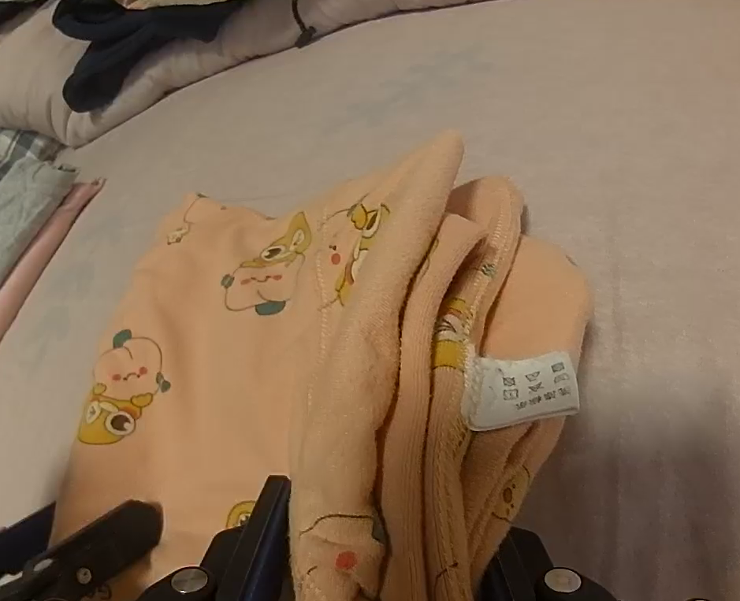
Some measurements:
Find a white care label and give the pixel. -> (522, 394)
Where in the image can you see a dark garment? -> (124, 46)
